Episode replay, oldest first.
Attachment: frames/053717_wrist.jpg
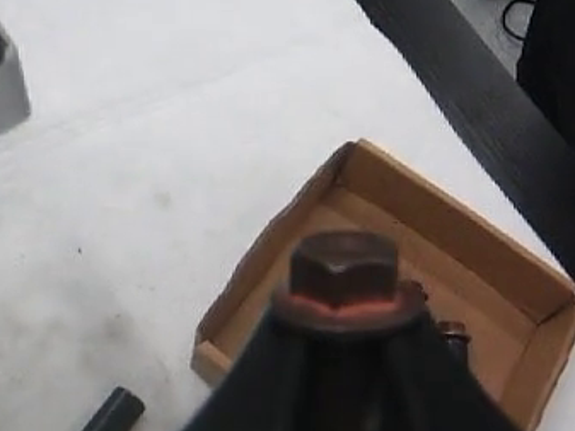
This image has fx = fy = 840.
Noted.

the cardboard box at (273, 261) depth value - 18.6 in
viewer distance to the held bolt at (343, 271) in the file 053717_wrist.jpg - 4.1 in
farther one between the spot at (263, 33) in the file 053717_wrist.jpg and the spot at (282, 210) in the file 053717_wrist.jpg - the spot at (263, 33) in the file 053717_wrist.jpg
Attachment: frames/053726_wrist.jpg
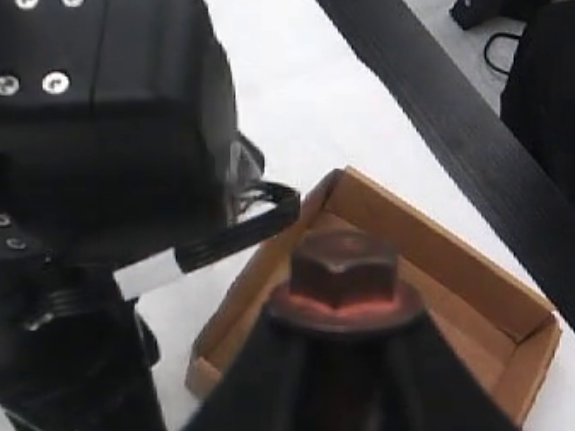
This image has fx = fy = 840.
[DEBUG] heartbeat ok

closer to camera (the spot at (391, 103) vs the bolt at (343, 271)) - the bolt at (343, 271)
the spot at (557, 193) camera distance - 22.9 in
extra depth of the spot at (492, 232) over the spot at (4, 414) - 4.7 in
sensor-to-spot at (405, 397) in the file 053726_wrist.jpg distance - 3.6 in
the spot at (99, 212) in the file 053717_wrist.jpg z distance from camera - 18.4 in
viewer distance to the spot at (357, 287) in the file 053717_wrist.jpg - 4.2 in
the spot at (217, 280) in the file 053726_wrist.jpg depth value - 19.3 in
